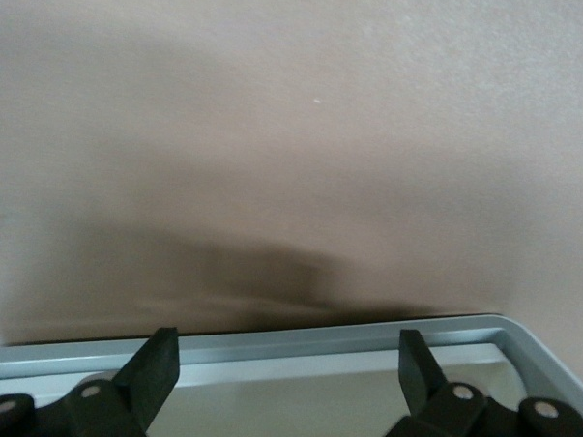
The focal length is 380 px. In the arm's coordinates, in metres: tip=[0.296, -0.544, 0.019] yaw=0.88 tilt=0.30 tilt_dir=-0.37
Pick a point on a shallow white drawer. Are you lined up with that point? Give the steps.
Shallow white drawer: pixel (291, 344)
Going straight down, the gripper lands at: (286, 306)
Offset right in the image ≈ 0.001 m
Offset up in the image ≈ -0.014 m
Image right, in the arm's axes = (cos(yaw), sin(yaw)) = (cos(0.88), sin(0.88)) = (0.637, 0.771)
Image up, in the arm's axes = (-sin(yaw), cos(yaw)) = (-0.771, 0.637)
Move = offset right × image right + offset up × image up = 0.001 × (0.637, 0.771) + (-0.014) × (-0.771, 0.637) = (0.011, -0.008) m
Target = tip + move = (0.296, -0.544) + (0.011, -0.008) = (0.307, -0.552) m
Distance to move = √(0.011² + (-0.008)²) = 0.014 m
Lined up (within 0.02 m)? 0.014 < 0.02, so yes
